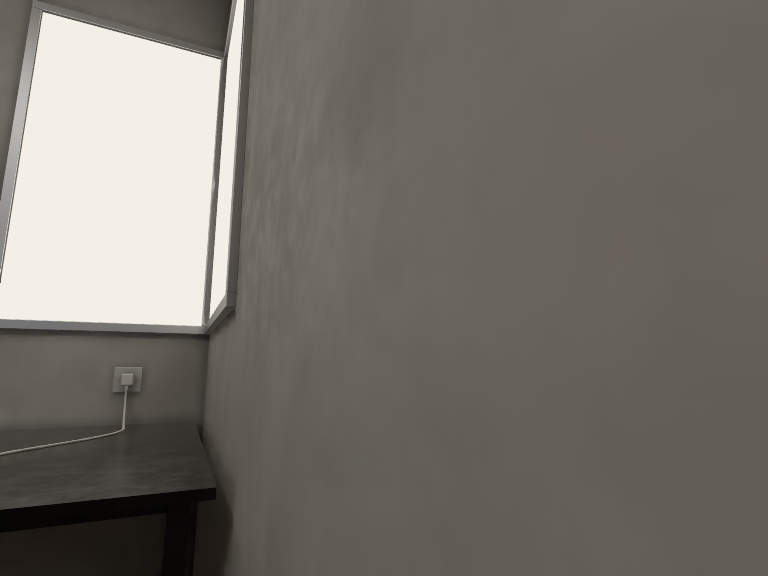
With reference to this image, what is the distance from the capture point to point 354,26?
32.7 cm

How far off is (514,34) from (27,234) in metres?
1.786

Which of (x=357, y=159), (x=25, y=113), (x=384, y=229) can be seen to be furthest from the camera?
(x=25, y=113)

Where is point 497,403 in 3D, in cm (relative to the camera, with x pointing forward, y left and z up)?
(15.1, -3.9, -3.9)

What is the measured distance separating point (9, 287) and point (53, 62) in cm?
81.3

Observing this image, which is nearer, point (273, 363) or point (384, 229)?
point (384, 229)

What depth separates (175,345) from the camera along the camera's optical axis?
1.595m

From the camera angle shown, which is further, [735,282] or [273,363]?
[273,363]

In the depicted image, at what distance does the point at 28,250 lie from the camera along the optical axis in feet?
4.772

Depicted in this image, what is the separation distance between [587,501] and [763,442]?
46 millimetres

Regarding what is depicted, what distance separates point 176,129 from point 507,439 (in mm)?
1898

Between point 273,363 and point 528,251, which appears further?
point 273,363

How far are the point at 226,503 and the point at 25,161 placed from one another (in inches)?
55.30

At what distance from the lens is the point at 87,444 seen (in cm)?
109.2

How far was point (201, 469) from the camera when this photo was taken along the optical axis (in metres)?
0.820

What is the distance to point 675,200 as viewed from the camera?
3.97 inches

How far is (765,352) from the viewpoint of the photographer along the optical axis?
83mm

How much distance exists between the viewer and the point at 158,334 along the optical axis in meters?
1.578

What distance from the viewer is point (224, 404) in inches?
38.25

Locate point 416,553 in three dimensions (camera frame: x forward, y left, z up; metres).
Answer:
(0.192, -0.014, -0.115)

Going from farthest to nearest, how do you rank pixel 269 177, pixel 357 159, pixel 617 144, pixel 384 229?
pixel 269 177 → pixel 357 159 → pixel 384 229 → pixel 617 144

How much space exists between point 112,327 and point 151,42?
111.1 cm

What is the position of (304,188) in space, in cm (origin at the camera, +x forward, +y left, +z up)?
(43.4, 7.8, 9.7)
